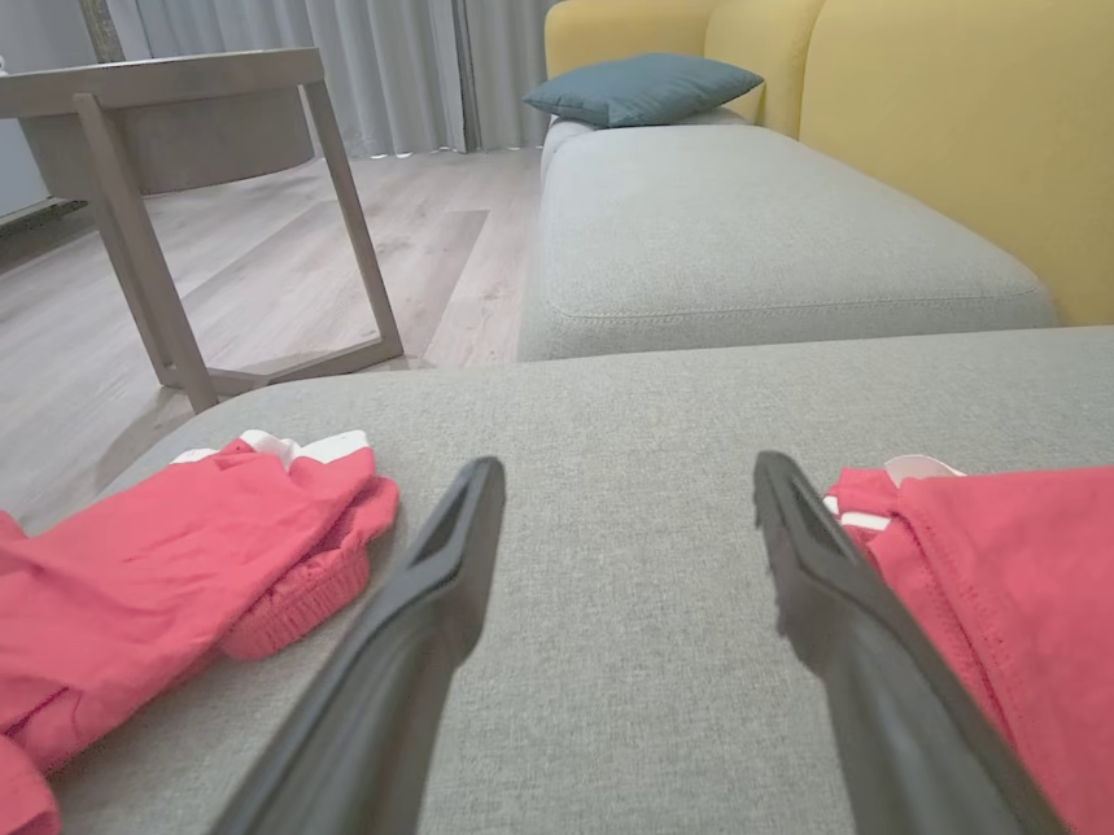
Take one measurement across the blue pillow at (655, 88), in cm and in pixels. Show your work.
Real span ≈ 65.7 cm
Edge pixels: (525, 97), (762, 82)
Span in the image = sqrt((762 - 525)^2 + (97 - 82)^2) = 237 px
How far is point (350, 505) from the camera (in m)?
0.28
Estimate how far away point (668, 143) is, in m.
1.27
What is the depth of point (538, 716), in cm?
21.3
